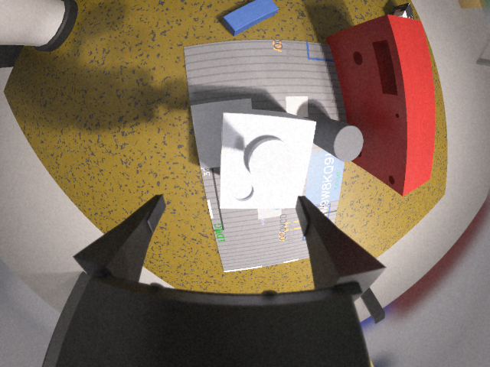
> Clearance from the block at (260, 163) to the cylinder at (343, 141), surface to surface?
3.3 centimeters
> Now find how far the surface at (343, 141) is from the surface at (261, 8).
17.3 centimeters
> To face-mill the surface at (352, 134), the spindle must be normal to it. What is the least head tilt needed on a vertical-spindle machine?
0 degrees
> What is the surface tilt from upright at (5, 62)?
0 degrees
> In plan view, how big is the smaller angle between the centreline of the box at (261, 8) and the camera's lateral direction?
35 degrees
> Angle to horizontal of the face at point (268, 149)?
0 degrees
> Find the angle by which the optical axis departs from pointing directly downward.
27 degrees
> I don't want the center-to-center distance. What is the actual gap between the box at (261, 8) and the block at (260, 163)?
8.9 centimeters
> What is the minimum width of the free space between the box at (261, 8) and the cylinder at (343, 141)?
14.3 centimeters
